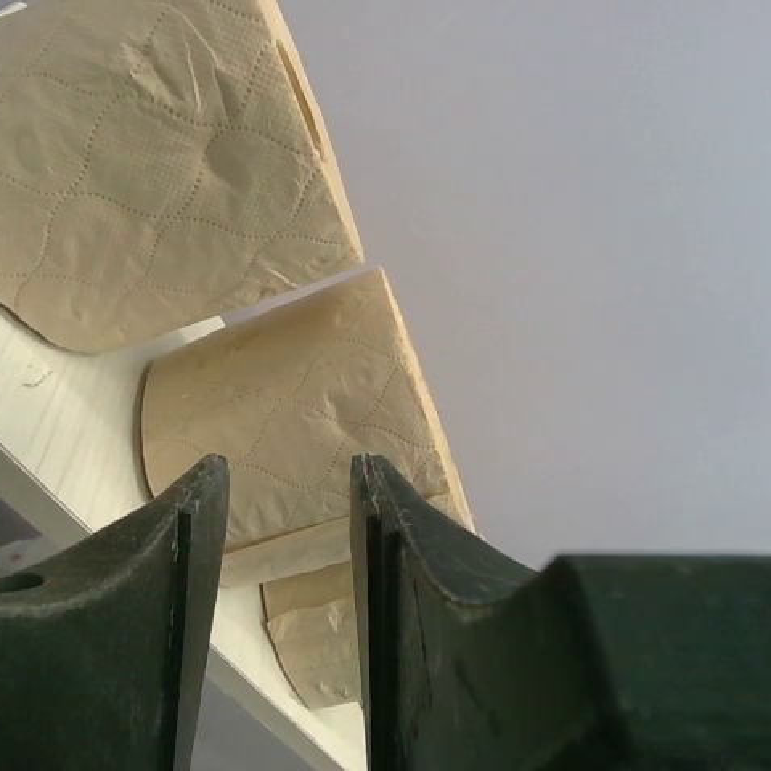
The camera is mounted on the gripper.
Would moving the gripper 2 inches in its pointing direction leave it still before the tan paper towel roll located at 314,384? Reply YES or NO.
YES
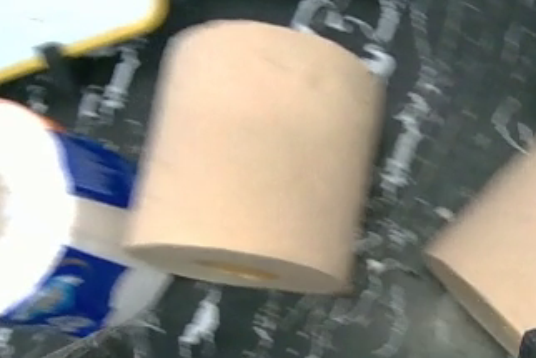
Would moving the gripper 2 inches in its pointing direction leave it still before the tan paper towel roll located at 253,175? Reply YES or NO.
YES
